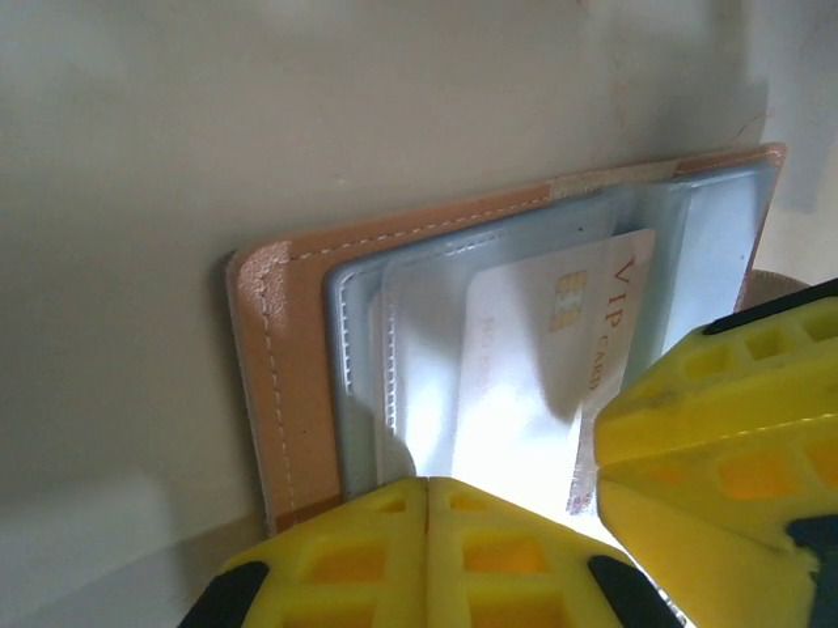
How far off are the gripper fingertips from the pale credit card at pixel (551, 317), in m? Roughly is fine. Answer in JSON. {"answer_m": 0.04}
